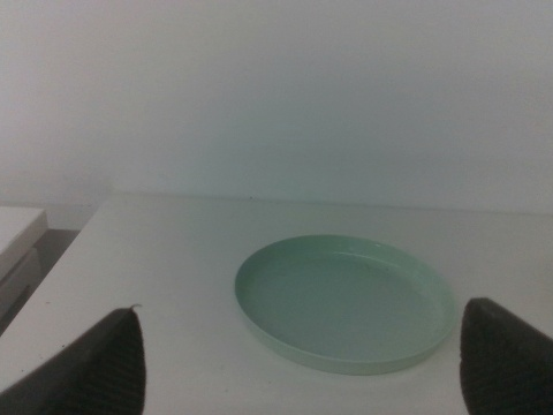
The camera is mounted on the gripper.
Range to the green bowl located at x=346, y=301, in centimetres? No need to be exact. Approx. 47 cm.
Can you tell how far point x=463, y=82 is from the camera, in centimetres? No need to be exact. Approx. 59 cm.
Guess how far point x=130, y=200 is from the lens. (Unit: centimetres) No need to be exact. Approx. 64 cm.
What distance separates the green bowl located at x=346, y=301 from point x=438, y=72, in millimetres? Approx. 291 mm.
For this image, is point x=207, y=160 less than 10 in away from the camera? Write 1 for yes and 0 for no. 0
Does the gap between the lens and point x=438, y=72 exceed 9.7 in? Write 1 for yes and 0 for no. 1
